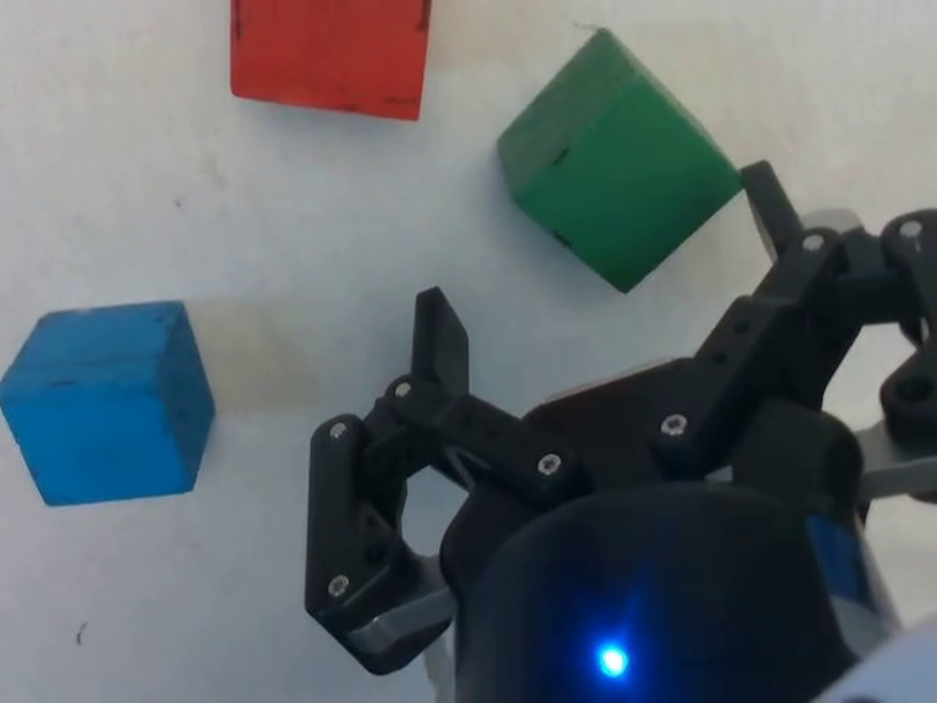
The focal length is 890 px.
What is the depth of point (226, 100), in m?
0.283
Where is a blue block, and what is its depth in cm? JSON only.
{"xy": [106, 394], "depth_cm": 28.2}
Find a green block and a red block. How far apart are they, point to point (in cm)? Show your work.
Green block: pixel (606, 160), depth ≈ 25.2 cm
Red block: pixel (337, 54), depth ≈ 23.0 cm
Gap in the image plane ≈ 7.6 cm
Depth gap = 25.2 − 23.0 = 2.2 cm
Distance = √(gap in the image plane² + depth gap²) = √(7.6² + 2.2²) = 7.9 cm
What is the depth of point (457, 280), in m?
0.326
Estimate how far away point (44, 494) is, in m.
0.302
